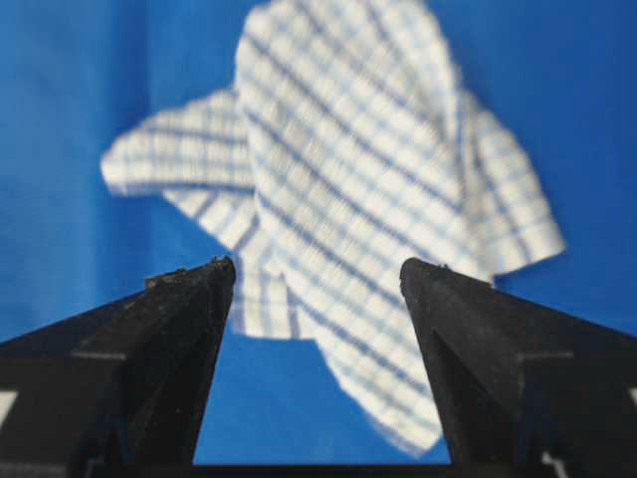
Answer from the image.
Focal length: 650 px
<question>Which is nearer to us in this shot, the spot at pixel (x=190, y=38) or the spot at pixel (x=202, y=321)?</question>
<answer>spot at pixel (x=202, y=321)</answer>
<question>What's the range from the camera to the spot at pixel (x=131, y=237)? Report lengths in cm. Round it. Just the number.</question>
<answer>33</answer>
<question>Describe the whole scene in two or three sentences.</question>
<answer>A crumpled cloth with pale and grayish-purple stripes lies on a bright blue surface. Two black gripper fingers reach in from the lower left and lower right corners, with the lower end of the cloth between them.</answer>
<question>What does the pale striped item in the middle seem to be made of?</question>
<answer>Soft woven fabric</answer>
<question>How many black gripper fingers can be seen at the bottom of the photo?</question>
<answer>Two</answer>
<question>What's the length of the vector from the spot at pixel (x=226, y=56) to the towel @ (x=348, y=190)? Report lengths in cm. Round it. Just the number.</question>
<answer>10</answer>
